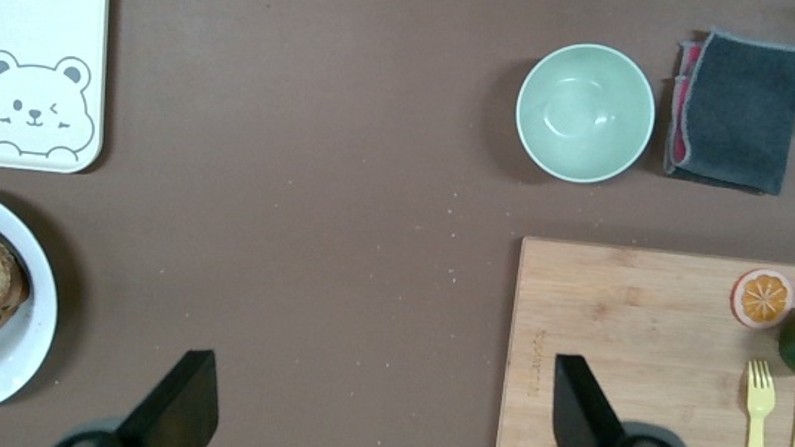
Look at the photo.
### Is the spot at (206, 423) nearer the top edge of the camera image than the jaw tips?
no

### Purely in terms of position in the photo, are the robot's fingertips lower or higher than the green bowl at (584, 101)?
lower

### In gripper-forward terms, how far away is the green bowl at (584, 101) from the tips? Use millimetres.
377

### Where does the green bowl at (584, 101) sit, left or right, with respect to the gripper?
right

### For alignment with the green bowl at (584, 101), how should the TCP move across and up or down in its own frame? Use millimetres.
right by 159; up by 70

